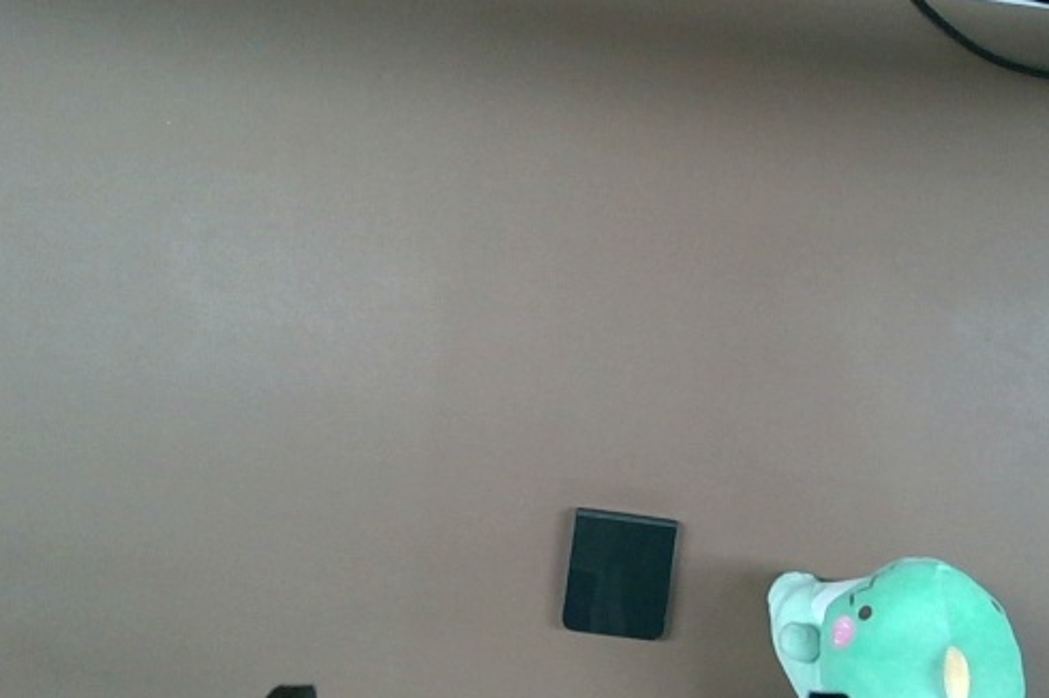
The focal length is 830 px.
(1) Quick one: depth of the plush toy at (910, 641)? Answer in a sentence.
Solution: The distance from the camera to the plush toy at (910, 641) is 414 mm.
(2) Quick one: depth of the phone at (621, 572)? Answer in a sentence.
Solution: The distance from the camera to the phone at (621, 572) is 579 mm.
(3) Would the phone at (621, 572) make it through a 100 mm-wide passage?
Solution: Yes.
